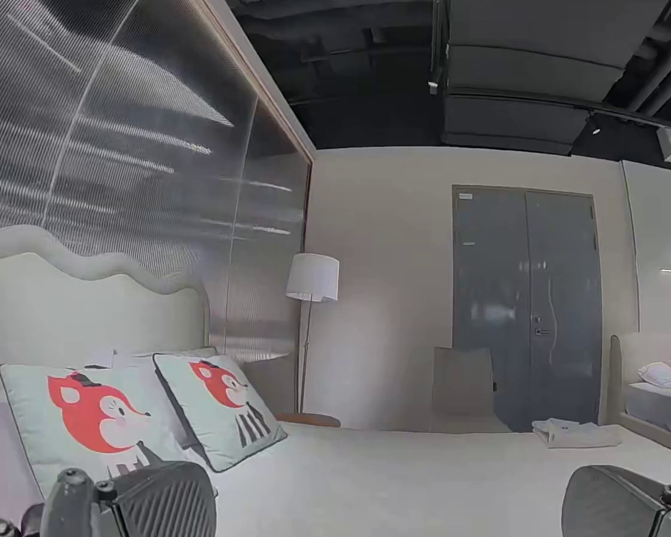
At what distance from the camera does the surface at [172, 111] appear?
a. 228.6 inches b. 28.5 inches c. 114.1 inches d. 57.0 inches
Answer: d
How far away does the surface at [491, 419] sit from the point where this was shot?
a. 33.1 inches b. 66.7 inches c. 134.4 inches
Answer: b
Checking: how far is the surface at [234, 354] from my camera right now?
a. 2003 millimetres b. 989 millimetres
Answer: a
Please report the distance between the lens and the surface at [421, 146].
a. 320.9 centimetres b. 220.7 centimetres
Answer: a
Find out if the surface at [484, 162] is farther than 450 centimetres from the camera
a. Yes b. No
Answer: b
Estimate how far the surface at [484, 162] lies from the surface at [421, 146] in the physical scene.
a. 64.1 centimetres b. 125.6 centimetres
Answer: a
